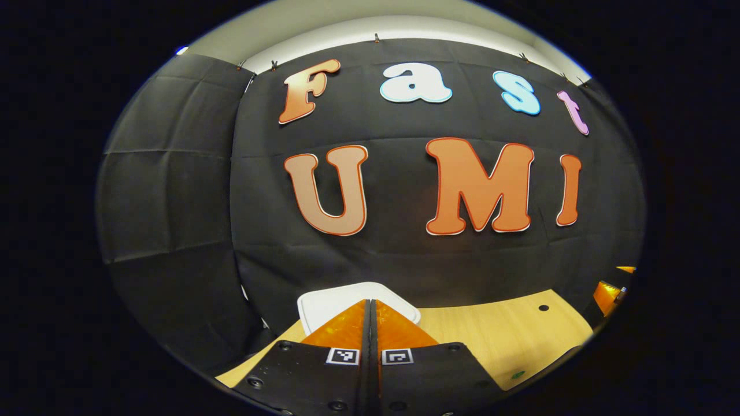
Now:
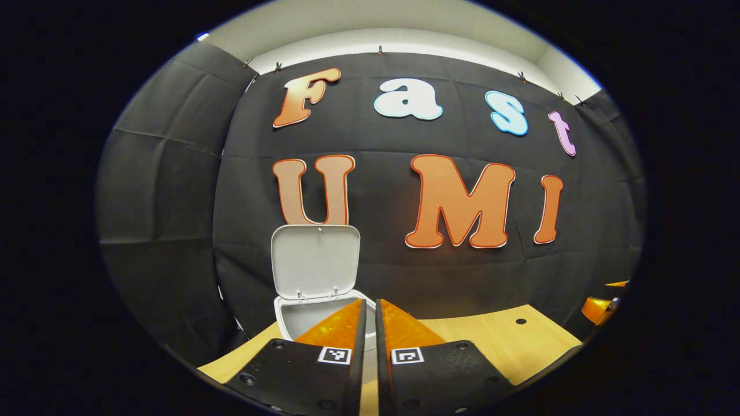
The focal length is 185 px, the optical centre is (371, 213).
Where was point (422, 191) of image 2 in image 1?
[440, 176]
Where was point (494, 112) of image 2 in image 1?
[504, 92]
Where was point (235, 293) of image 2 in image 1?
[259, 292]
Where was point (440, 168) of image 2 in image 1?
[457, 151]
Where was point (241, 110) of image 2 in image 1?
[244, 111]
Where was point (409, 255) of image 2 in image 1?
[431, 243]
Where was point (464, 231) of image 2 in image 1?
[486, 215]
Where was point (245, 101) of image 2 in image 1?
[246, 102]
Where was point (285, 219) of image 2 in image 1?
[302, 216]
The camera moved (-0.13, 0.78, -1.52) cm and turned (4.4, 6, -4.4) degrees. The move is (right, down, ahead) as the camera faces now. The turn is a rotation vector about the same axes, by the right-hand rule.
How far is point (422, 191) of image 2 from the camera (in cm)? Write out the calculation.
In image 1: (440, 176)
Lens distortion: small
With the camera's turn undone = (440, 176) rotated by (-4.4, -6, 4.4) degrees = (420, 196)
Shift in y = 196 - 191 = 5 px, too small to triangulate
Estimated depth: about 54.4 cm
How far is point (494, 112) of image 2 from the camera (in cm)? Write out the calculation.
In image 1: (504, 92)
Lens distortion: too large to triangulate
Estimated depth: about 48.4 cm
